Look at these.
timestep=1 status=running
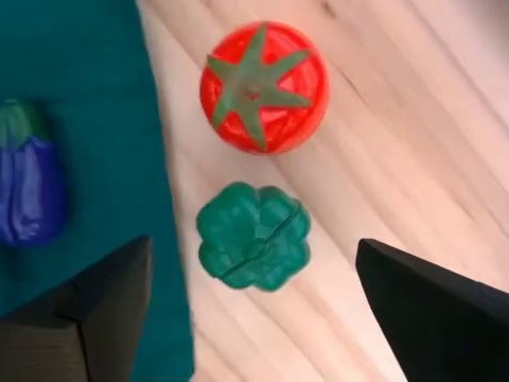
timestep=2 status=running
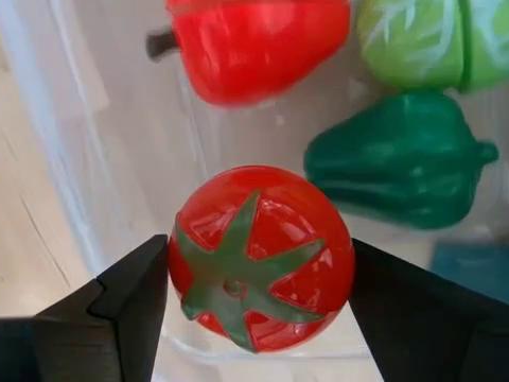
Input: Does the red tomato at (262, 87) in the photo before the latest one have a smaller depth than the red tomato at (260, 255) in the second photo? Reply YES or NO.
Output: NO
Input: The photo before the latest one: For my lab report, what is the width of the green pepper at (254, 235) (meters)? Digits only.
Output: 0.044
